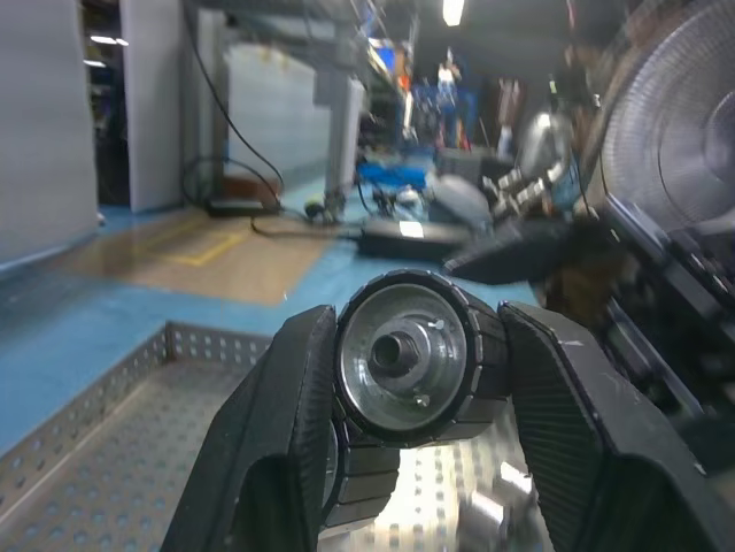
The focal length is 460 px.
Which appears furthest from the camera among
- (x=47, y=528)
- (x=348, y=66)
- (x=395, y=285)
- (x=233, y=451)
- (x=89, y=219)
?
(x=348, y=66)

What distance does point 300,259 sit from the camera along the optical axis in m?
0.732

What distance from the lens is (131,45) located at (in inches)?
30.65

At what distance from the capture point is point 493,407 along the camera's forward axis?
0.324 ft

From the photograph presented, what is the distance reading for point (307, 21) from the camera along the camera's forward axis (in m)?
0.865

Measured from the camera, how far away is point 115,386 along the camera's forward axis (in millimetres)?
347

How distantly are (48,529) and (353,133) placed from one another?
2.600 ft

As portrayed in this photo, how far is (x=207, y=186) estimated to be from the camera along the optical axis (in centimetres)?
100.7

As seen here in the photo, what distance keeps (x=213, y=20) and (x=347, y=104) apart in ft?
1.126

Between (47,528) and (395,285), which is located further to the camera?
(47,528)

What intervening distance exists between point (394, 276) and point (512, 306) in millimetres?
28

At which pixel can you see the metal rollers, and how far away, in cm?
[402, 358], 9.5 cm

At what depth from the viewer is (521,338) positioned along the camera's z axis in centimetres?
9.2

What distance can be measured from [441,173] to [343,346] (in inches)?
41.81

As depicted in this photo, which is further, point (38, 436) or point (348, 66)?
point (348, 66)

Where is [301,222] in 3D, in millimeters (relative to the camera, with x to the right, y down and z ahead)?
(-137, -117, 953)

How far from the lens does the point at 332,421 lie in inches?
4.03

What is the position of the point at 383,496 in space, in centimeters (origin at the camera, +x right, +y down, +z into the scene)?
(0.4, 5.7, 11.7)
